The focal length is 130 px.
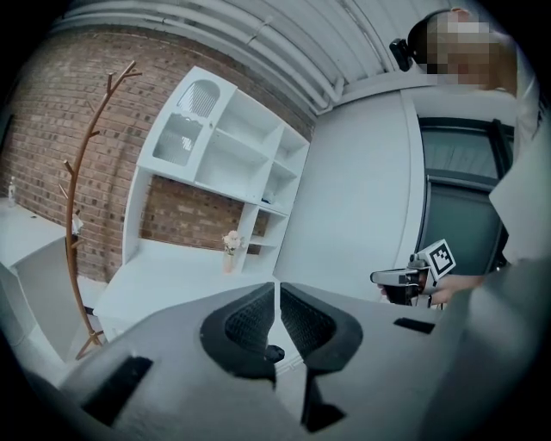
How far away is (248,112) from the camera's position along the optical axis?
0.775m

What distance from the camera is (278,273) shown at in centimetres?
133.9

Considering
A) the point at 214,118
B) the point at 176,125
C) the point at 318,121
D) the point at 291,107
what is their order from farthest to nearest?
the point at 318,121, the point at 291,107, the point at 214,118, the point at 176,125

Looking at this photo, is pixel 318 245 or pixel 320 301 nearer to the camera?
pixel 320 301

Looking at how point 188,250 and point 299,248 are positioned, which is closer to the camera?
point 188,250

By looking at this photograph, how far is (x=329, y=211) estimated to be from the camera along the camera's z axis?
107.7 cm

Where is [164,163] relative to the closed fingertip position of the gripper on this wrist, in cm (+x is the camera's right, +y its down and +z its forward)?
(-52.6, -31.8, 36.2)

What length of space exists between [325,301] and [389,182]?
1.095m

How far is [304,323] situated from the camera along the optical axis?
0.219ft

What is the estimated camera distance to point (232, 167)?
903 millimetres

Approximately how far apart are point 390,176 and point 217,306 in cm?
116.7

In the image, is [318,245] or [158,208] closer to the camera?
[158,208]

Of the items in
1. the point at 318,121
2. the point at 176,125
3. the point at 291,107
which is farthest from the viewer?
the point at 318,121

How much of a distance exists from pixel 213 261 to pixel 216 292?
362 mm

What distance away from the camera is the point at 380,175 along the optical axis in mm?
799

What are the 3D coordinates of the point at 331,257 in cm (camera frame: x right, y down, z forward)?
(44.2, 30.0, 97.1)

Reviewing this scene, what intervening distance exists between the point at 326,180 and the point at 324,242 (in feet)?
1.914

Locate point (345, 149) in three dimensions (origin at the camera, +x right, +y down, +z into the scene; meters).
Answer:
(0.668, -0.671, 1.067)

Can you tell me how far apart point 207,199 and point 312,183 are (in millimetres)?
1002

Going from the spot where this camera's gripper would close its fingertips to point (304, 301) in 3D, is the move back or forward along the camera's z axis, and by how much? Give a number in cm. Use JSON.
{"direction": "back", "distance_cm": 4.1}

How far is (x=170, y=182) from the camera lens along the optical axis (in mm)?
737

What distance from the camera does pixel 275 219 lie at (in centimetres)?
109.8

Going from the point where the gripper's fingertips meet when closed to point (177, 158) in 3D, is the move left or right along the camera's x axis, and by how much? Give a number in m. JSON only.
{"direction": "left", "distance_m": 0.485}

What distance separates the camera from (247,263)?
3.542 ft

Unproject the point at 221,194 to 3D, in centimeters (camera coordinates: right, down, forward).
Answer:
(-35.0, -16.5, 80.0)

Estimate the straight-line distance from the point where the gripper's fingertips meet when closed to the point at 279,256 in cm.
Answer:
133.5

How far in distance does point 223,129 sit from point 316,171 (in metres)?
0.951
